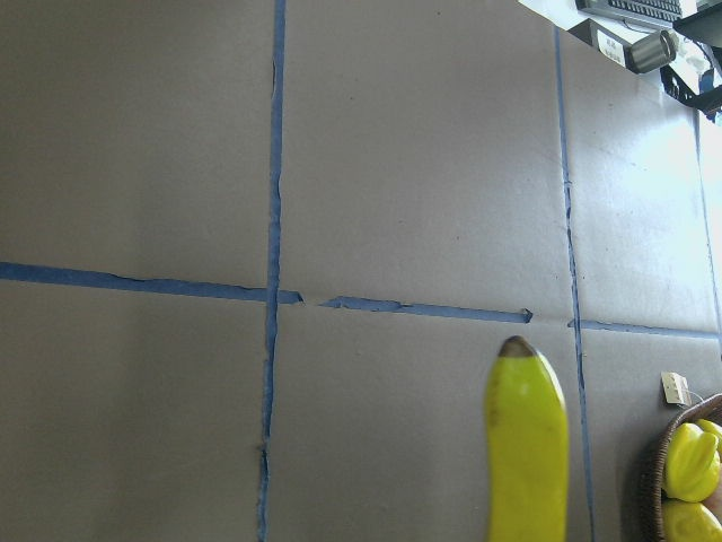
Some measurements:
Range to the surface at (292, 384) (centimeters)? ~39.3 centimeters.
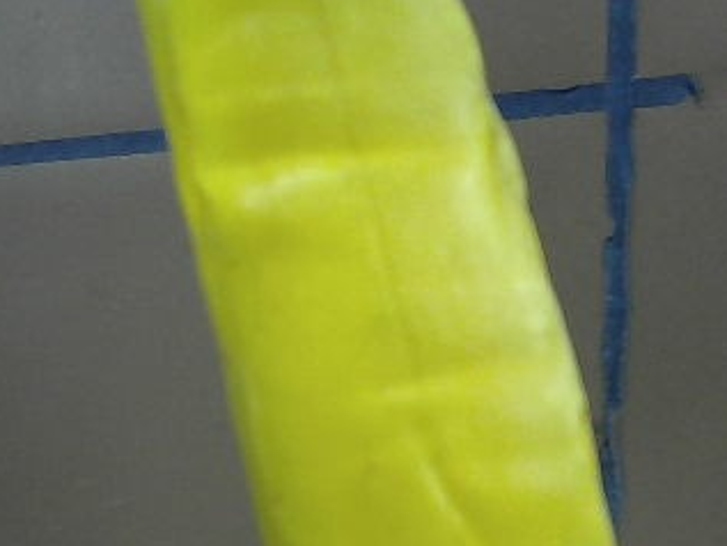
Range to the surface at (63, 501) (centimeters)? ~42.5 centimeters.
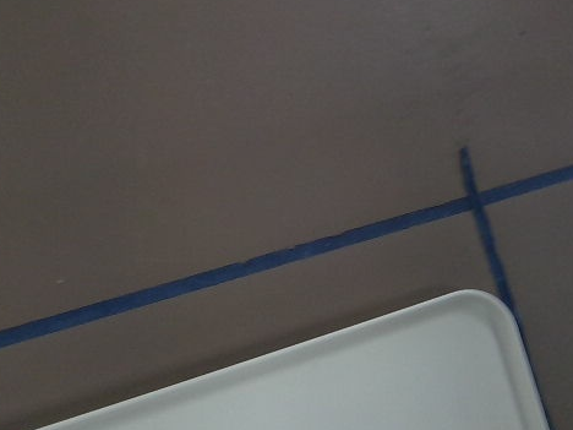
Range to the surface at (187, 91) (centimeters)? ~38.6 centimeters.
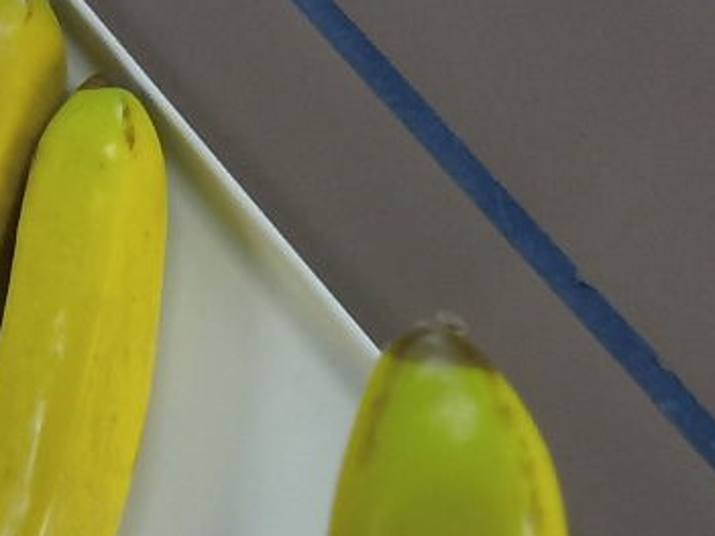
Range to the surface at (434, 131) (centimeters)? ~27.7 centimeters.
